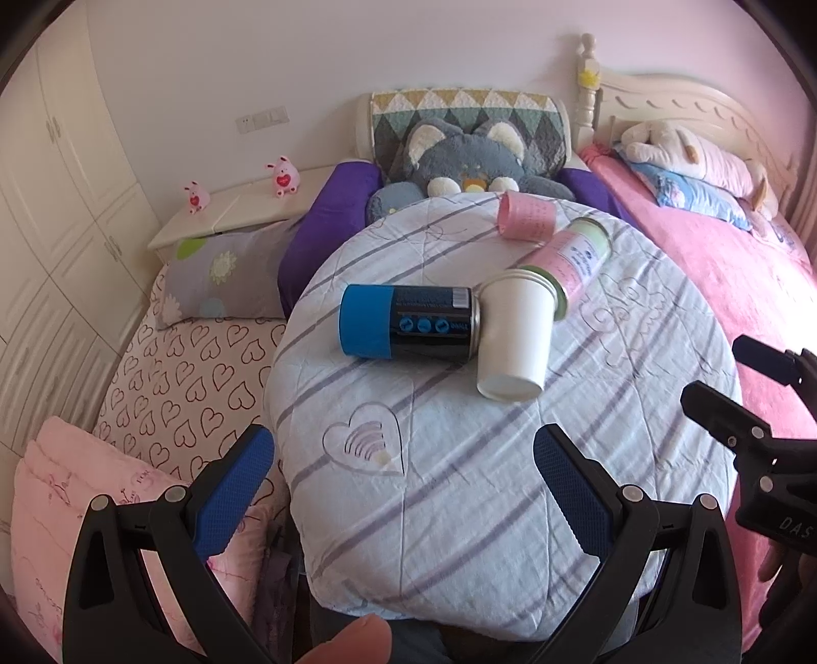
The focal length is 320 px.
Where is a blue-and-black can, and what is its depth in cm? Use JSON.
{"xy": [381, 321], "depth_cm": 25.0}
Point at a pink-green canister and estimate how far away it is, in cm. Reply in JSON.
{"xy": [577, 252], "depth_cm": 26.9}
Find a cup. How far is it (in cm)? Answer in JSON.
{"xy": [517, 301], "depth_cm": 23.9}
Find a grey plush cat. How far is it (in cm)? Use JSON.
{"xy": [447, 162], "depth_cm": 82.9}
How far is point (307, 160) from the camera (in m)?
1.20
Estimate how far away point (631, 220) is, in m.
0.64
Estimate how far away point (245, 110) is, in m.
0.98
